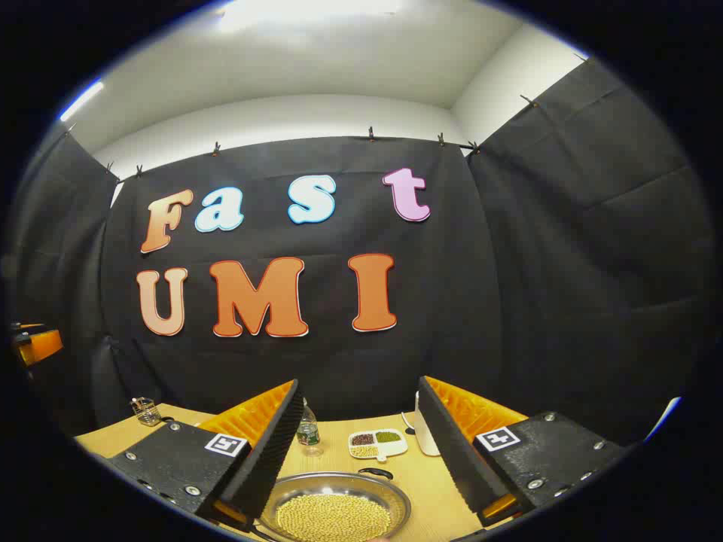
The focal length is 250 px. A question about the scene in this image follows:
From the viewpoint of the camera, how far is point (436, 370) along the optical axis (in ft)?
2.679

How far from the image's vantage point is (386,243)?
901 millimetres

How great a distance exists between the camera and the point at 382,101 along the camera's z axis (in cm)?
178.9

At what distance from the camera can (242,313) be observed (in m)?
0.754

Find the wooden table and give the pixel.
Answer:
(426, 485)

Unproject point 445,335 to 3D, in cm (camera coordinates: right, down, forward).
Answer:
(32.1, 27.6, 85.0)

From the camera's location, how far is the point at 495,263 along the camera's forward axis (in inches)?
38.97

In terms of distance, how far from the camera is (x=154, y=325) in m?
0.659

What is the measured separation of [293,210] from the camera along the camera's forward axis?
0.880m

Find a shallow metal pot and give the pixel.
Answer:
[333, 513]

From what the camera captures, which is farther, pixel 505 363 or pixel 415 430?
pixel 505 363

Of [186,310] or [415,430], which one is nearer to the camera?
[415,430]

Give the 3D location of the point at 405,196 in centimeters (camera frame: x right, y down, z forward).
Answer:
(18.8, -35.7, 97.0)

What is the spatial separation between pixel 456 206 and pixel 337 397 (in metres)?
1.036

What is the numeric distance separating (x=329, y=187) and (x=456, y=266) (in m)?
0.631

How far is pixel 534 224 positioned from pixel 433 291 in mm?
564

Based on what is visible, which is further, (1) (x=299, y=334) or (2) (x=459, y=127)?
(2) (x=459, y=127)

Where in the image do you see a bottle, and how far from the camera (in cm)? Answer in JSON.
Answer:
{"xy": [306, 431], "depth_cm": 44.4}

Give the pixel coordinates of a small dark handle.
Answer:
(375, 472)

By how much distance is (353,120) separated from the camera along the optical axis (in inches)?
64.33

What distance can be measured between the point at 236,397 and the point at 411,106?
288.4 cm
